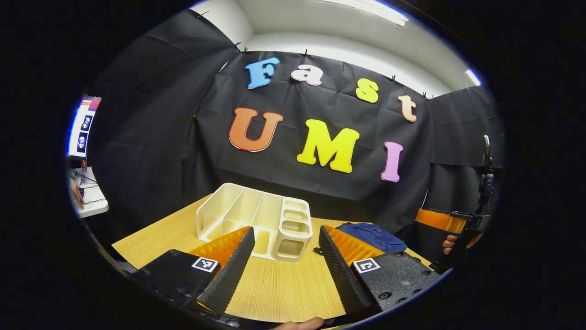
* **depth to the spot at pixel (293, 175) (meters):** 0.83
* **viewer distance to the spot at pixel (228, 128) (meters):** 0.77
* **the spot at pixel (183, 197) to the spot at pixel (331, 187) straight line (meters):** 0.94
* **the spot at pixel (183, 197) z distance from camera (meters):** 0.73
* **the spot at pixel (331, 187) depth (from camera) (meters):** 0.83
